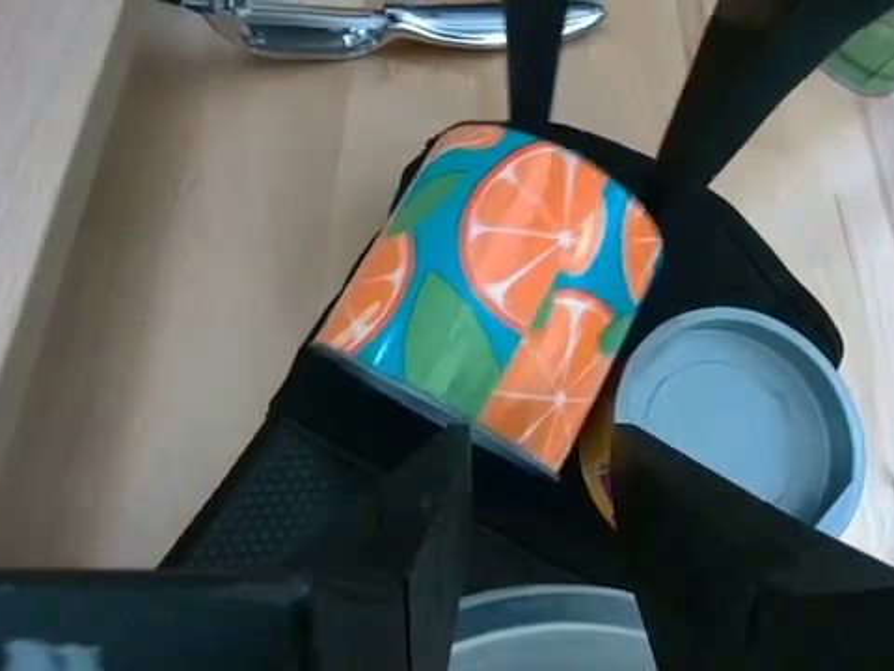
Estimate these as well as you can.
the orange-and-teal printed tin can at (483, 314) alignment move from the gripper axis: left: 1.0 centimetres, up: 2.1 centimetres
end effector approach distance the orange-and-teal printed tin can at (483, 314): 1.3 centimetres
